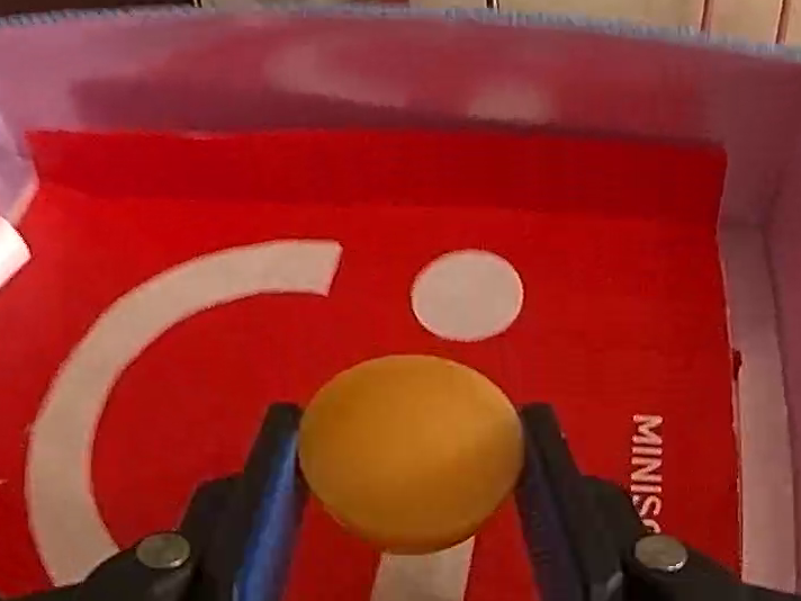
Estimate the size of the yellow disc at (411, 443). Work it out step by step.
True span ~ 3.5 cm
Edge pixels: (341, 524), (476, 371)
Span in the image = sqrt((476 - 341)**2 + (524 - 371)**2) = 204 px
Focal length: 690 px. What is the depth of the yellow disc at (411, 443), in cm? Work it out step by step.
Distance = focal length * true span / span in the image = 690 * 3.5 / 204 = 11.8 cm
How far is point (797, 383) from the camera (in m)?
0.161
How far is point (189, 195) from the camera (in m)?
0.243
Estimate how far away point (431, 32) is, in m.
0.195
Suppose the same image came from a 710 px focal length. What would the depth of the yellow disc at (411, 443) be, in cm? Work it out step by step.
Distance = focal length * true span / span in the image = 710 * 3.5 / 204 = 12.2 cm
